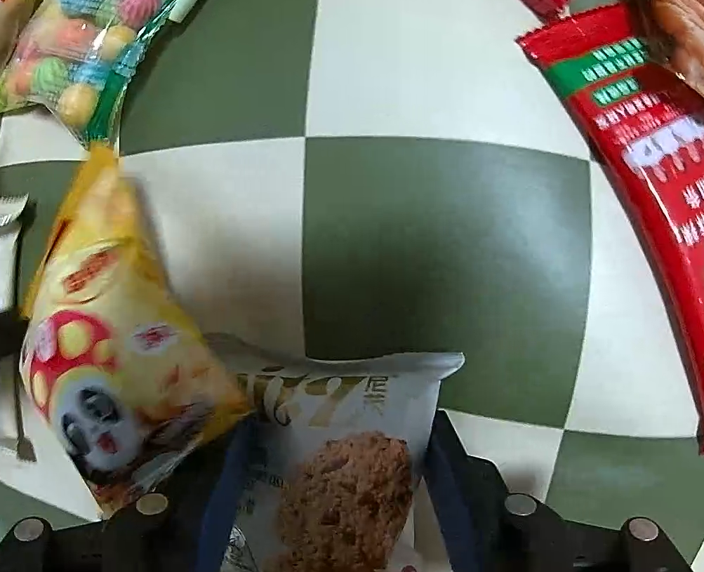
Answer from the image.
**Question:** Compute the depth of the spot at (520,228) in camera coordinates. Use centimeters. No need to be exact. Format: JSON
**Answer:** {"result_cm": 12}

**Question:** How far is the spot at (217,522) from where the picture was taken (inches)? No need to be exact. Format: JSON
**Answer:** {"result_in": 3}

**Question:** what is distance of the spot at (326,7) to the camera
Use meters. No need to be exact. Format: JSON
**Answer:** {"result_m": 0.13}

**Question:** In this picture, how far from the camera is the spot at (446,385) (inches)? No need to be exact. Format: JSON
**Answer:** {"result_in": 5}

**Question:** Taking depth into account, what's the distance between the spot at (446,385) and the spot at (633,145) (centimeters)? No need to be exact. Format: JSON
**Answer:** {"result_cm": 10}

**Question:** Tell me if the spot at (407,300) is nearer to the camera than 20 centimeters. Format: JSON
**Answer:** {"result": true}

